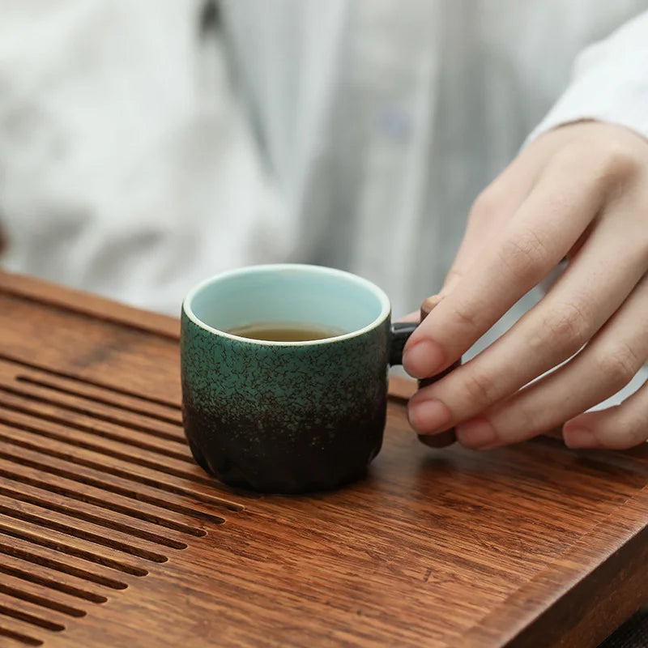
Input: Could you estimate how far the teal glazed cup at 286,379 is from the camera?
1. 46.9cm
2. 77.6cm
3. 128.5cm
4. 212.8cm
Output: 1
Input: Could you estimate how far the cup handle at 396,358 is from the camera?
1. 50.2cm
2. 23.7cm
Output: 1
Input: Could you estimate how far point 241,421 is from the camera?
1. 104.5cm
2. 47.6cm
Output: 2
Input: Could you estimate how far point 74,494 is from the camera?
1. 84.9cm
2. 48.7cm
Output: 2
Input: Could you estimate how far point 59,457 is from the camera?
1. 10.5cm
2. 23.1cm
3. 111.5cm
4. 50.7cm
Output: 4
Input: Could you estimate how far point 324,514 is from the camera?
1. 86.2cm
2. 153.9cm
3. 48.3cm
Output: 3
